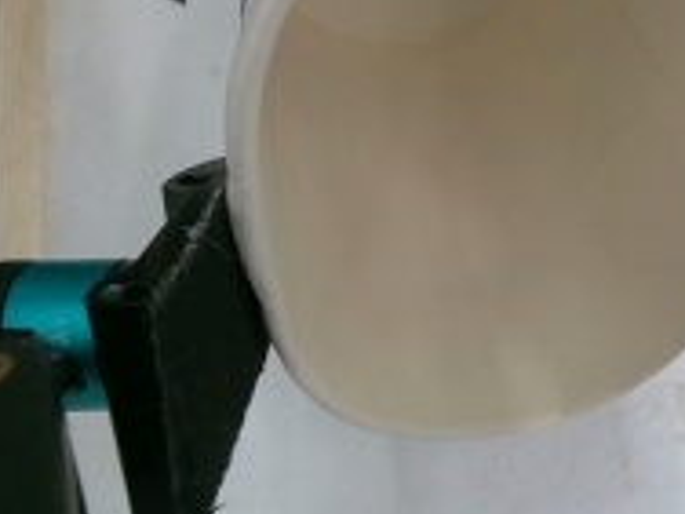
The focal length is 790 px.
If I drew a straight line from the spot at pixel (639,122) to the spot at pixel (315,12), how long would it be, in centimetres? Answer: 7.2 cm or so.
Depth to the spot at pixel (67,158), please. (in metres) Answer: About 0.220 m.
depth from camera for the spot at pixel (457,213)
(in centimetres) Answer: Somewhere near 13.6 cm.
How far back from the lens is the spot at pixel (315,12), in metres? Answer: About 0.158 m.
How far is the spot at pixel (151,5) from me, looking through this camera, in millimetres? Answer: Close to 238 mm.
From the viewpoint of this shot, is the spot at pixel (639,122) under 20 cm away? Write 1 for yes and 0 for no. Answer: 1
